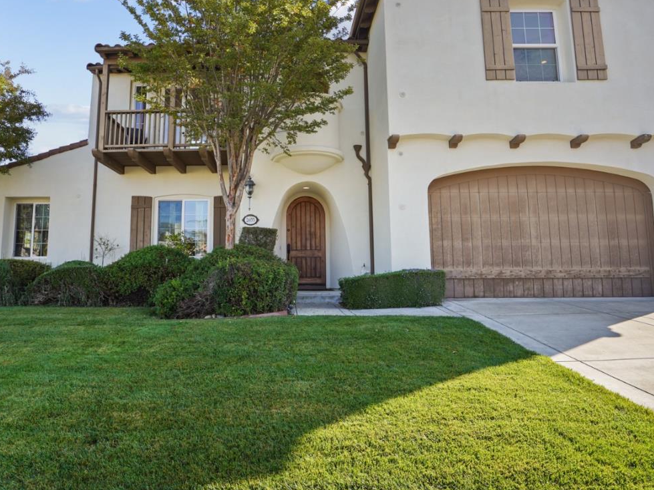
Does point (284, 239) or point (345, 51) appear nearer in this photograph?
point (345, 51)

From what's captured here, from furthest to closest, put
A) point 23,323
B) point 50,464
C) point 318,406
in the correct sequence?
1. point 23,323
2. point 318,406
3. point 50,464

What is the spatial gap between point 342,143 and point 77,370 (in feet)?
26.4

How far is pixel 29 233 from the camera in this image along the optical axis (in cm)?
1040

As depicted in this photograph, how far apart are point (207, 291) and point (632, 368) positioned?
186 inches

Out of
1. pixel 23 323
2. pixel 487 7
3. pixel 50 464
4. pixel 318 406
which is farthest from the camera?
pixel 487 7

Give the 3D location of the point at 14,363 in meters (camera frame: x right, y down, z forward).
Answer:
(-2.67, 1.01, 3.40)

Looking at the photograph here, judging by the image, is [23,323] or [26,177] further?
[26,177]

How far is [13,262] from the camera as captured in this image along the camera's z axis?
7411 millimetres

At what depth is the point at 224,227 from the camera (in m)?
10.3

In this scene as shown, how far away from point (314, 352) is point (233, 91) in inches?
215

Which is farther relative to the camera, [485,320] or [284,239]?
[284,239]

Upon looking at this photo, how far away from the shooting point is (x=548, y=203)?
9.05 m

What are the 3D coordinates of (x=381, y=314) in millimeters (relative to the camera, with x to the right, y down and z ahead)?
(706, 951, 6154)

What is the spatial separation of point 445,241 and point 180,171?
6328 millimetres

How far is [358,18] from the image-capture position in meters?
9.84

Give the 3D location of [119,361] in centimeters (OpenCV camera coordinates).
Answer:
(-178, 100, 354)

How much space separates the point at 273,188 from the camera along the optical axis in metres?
9.99

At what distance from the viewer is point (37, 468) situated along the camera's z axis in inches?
75.0

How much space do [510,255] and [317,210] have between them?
4614 millimetres

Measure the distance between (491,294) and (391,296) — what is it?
261 centimetres

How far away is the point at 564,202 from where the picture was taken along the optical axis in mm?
9090

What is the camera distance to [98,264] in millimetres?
10120
